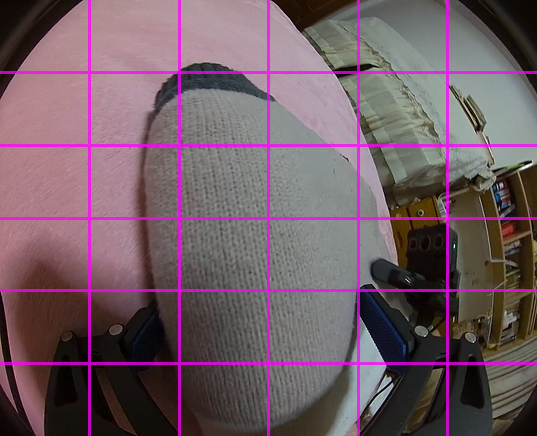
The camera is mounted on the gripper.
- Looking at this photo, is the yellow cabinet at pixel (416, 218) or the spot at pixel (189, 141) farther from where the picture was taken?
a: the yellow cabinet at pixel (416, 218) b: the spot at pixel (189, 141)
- a
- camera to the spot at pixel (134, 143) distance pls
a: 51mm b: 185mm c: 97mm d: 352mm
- c
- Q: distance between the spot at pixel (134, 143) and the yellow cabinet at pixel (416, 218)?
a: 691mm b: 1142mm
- b
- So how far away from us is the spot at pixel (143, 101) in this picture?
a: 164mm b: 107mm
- b
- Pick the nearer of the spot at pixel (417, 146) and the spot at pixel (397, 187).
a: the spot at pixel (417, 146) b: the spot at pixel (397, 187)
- a
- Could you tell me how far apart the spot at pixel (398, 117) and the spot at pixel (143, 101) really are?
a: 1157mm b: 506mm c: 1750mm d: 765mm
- a
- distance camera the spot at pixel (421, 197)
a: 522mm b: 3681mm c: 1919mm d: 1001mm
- d
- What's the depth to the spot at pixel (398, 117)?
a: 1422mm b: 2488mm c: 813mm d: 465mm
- c
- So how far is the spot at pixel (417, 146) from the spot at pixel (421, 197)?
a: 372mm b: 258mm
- a
